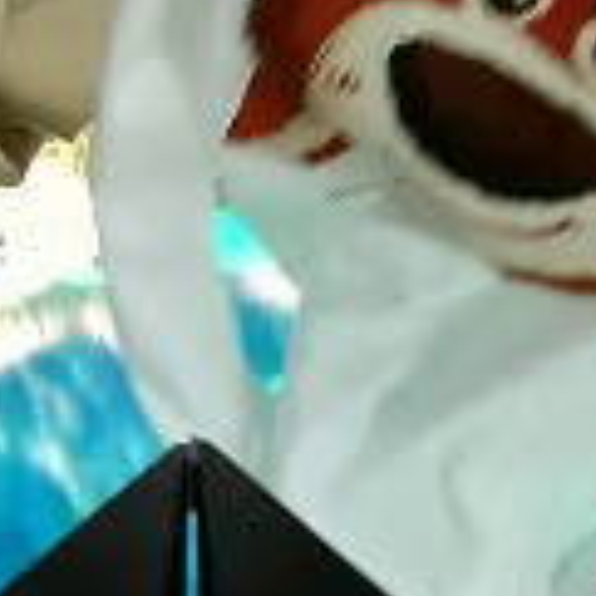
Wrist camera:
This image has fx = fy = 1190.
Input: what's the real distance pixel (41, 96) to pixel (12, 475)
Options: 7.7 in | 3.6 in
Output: 7.7 in
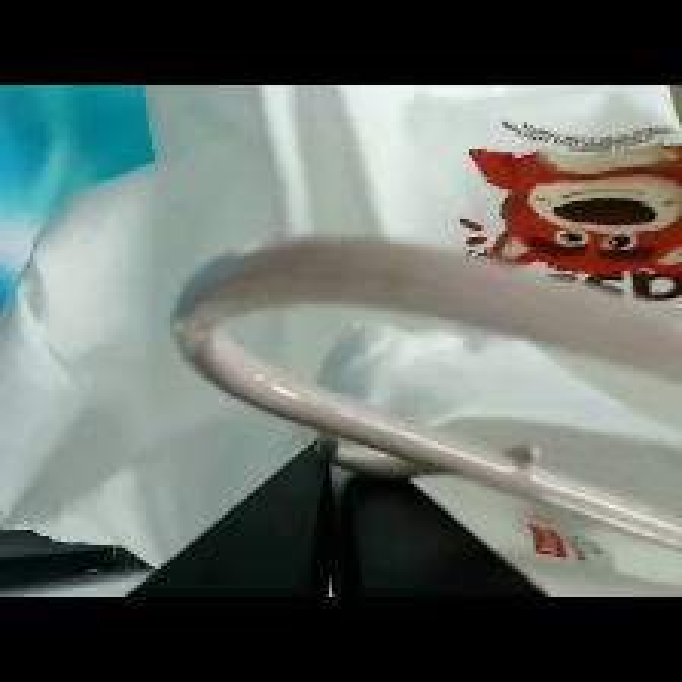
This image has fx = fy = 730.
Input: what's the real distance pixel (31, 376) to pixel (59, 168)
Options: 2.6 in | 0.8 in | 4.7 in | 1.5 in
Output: 2.6 in
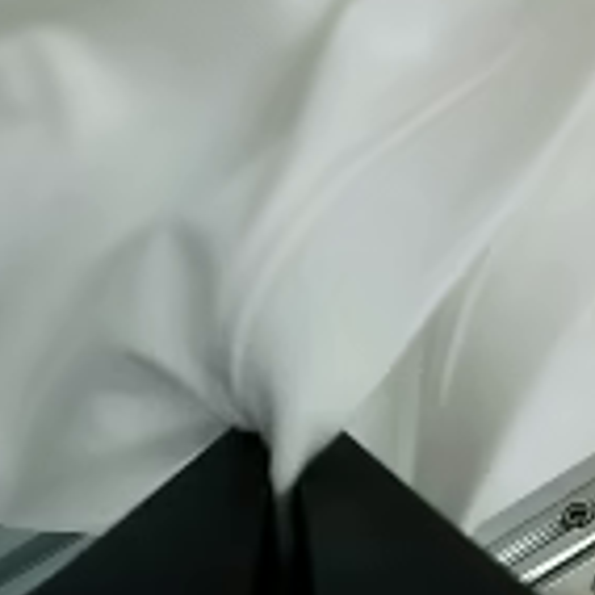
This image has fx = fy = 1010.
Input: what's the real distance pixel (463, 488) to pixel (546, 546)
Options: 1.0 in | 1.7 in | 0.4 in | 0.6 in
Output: 1.7 in
